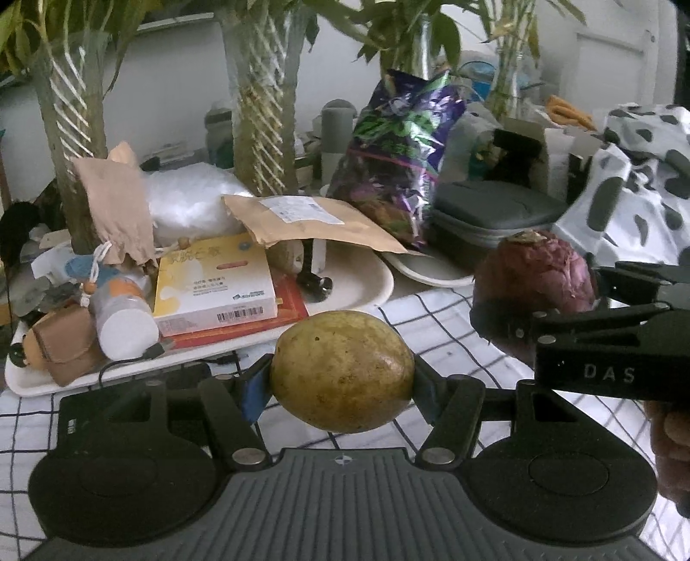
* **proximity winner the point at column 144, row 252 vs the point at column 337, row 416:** The point at column 337, row 416
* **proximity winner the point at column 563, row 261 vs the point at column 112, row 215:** The point at column 563, row 261
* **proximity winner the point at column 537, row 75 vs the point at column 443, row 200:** The point at column 443, row 200
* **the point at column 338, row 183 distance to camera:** 37.5 cm
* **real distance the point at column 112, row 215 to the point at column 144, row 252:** 4.6 cm
